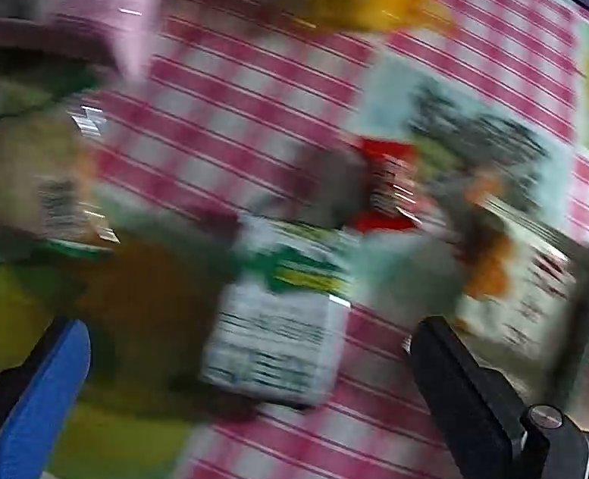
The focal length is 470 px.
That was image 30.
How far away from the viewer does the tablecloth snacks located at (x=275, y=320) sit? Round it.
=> Maybe 6 inches.
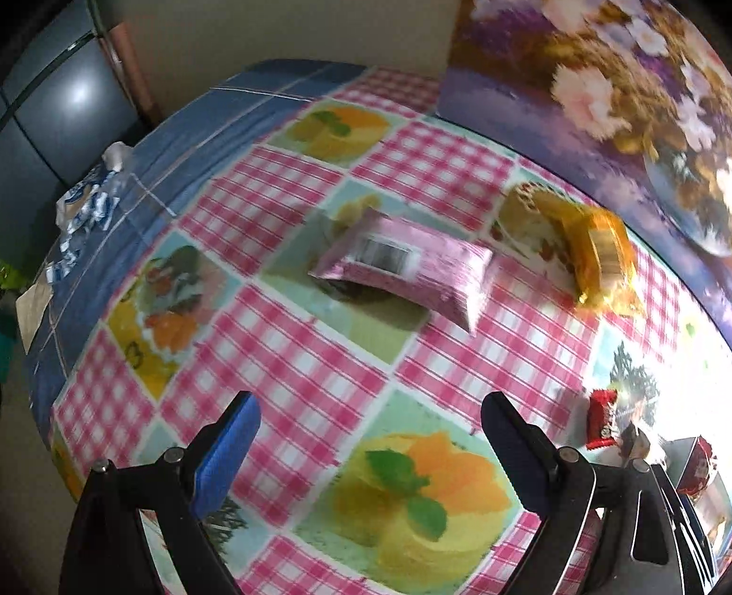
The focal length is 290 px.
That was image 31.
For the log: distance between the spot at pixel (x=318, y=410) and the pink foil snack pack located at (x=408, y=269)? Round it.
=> Approximately 4 inches.
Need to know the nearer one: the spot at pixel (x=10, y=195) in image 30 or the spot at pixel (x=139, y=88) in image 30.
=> The spot at pixel (x=10, y=195) in image 30, by the look of it.
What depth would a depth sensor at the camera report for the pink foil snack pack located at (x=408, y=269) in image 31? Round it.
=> Somewhere near 6 inches.
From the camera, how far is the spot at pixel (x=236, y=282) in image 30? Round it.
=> Roughly 6 inches.
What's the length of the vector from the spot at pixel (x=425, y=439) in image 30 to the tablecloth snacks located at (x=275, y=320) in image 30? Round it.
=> roughly 3 inches
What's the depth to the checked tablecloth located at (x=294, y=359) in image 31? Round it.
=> It's 7 inches away.
